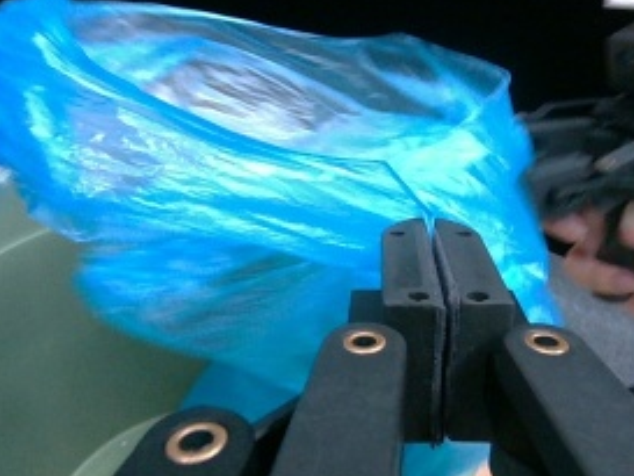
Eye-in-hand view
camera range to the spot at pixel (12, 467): 26.9 cm.
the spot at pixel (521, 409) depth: 6.2 cm.
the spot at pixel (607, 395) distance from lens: 5.7 cm.
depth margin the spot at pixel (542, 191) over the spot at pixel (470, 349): 12.4 cm.
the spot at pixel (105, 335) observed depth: 29.4 cm.
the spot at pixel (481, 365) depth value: 7.8 cm.
